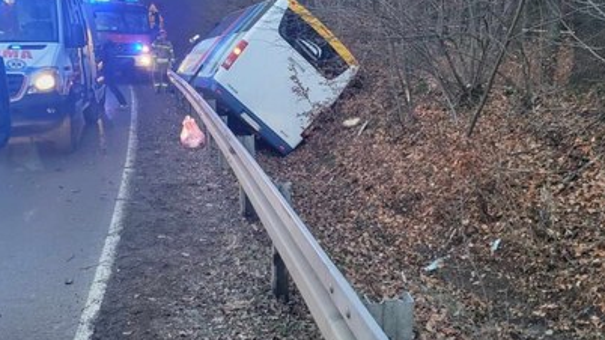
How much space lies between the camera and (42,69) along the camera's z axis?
34.0 ft

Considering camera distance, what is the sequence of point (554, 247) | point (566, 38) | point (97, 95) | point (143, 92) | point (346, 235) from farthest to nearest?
1. point (143, 92)
2. point (97, 95)
3. point (566, 38)
4. point (346, 235)
5. point (554, 247)

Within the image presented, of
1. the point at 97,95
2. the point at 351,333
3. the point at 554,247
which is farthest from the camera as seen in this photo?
the point at 97,95

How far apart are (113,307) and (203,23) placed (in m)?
25.9

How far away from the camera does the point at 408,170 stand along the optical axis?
806cm

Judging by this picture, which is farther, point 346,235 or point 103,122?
point 103,122

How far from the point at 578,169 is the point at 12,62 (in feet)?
25.7

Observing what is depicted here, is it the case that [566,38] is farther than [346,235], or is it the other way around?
[566,38]

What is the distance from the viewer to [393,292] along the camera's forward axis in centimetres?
527

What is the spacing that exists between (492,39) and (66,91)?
632 centimetres

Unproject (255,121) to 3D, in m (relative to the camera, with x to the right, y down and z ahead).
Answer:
(-0.69, -0.71, 10.32)

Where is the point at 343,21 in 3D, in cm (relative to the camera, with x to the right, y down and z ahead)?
(61, -217, 1045)

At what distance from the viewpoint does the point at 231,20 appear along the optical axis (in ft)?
47.0

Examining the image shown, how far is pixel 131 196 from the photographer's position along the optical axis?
334 inches

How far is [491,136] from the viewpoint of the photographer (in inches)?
312

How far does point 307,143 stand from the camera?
10761 millimetres

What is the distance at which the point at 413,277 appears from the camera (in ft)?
18.3

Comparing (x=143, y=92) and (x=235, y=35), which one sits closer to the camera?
(x=235, y=35)

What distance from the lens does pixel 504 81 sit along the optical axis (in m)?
9.34

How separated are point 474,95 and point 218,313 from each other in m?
5.24

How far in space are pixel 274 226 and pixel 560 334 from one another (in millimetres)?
1976

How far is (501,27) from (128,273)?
5246mm

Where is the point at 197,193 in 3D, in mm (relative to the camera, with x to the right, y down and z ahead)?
(-1263, 283, 8570)
